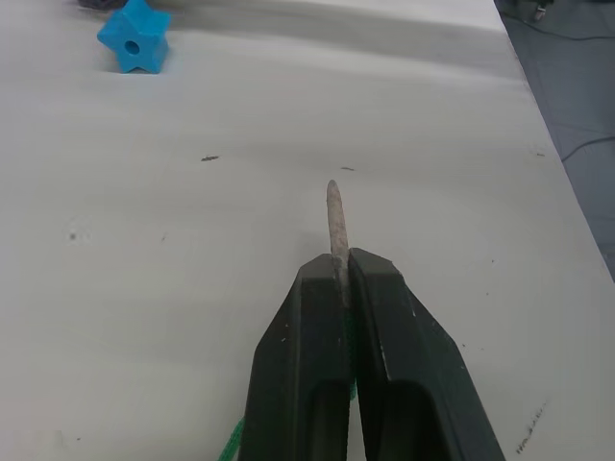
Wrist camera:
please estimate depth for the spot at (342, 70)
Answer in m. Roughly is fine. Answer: Roughly 0.22 meters from the viewpoint.
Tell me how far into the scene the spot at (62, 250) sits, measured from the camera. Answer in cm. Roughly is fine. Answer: 14 centimeters.
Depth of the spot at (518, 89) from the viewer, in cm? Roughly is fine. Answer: Looks like 22 centimeters.
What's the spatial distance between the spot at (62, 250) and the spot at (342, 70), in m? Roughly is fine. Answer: Just about 0.17 meters.
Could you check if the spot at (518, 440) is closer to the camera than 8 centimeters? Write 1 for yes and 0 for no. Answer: 0
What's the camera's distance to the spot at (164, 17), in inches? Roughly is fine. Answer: The camera is 8 inches from the spot at (164, 17).
